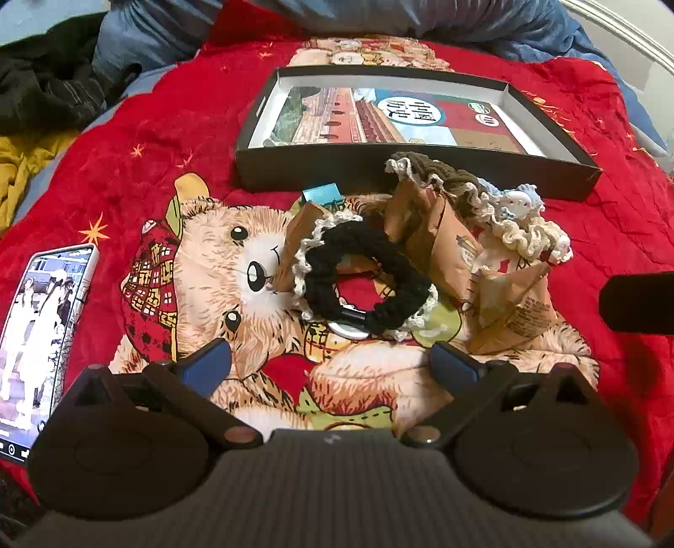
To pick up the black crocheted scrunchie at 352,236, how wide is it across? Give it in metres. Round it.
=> 0.05m
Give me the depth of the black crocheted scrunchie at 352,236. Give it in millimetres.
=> 151mm
